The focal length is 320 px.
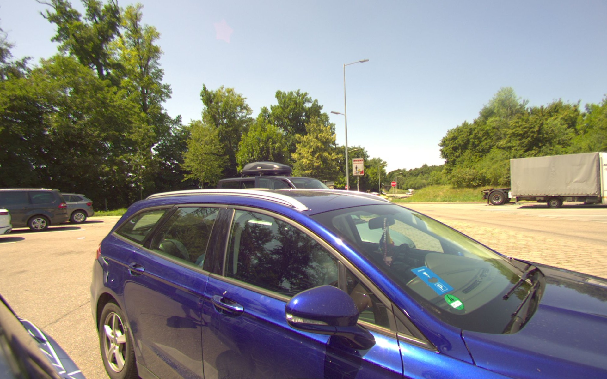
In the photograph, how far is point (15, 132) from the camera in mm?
20866

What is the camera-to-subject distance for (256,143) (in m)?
34.7

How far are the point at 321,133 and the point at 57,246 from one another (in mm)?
18970

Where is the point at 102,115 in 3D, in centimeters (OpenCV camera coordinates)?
(-1859, -668, 2984)

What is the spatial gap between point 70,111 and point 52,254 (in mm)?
21832

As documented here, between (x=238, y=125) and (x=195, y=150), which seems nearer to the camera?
(x=195, y=150)

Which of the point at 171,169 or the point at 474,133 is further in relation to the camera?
the point at 474,133

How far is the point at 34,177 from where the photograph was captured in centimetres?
2171

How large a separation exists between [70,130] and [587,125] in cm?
5284

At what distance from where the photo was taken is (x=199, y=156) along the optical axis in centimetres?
3199

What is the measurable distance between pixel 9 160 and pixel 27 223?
12669 mm

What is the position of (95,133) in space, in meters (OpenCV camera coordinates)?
(-15.99, -4.21, 24.79)

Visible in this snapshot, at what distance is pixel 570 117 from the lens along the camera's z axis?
38.5 metres

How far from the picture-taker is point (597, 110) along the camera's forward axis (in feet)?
116

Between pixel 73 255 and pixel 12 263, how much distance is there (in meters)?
1.12

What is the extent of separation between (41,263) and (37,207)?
770 cm

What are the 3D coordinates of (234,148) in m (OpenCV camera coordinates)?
(-10.17, -6.14, 49.73)

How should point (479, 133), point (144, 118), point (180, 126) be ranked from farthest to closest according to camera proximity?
point (479, 133) > point (180, 126) > point (144, 118)

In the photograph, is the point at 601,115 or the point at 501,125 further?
the point at 501,125

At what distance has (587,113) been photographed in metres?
39.4

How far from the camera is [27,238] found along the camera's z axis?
10.8 meters

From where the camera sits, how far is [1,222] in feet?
32.6

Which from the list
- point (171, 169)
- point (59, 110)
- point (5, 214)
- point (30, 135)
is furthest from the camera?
point (171, 169)
